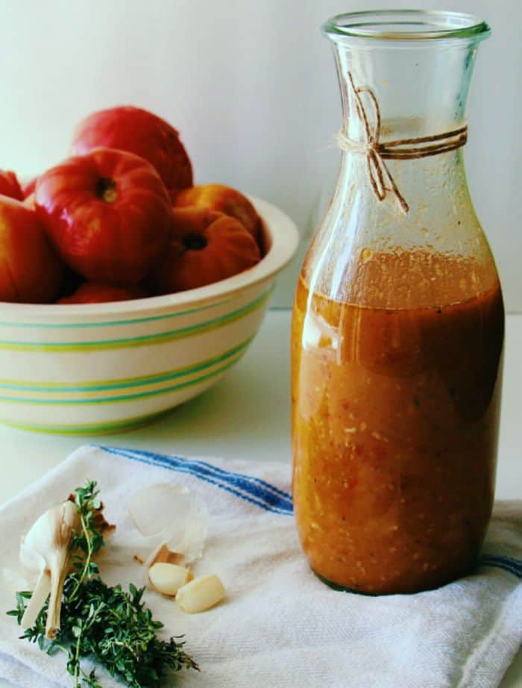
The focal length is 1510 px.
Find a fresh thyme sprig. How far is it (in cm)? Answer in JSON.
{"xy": [104, 617], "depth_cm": 64.4}
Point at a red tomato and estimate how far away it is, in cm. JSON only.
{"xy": [105, 214], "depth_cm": 79.4}
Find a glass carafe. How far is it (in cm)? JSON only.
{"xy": [400, 319], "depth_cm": 63.3}
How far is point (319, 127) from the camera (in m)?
0.985
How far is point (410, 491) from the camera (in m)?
0.663
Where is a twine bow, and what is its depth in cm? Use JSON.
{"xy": [392, 148], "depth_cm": 62.6}
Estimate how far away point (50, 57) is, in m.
0.977
